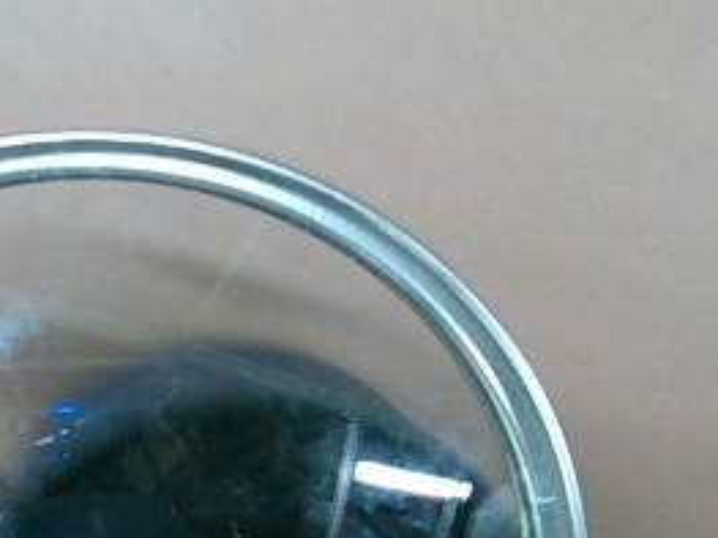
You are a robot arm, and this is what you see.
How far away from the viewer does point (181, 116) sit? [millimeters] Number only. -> 329
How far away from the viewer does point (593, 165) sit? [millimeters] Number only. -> 359
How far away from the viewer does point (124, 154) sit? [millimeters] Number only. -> 168
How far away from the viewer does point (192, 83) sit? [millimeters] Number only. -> 328
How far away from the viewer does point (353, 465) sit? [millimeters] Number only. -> 190
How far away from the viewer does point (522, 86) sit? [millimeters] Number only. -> 350
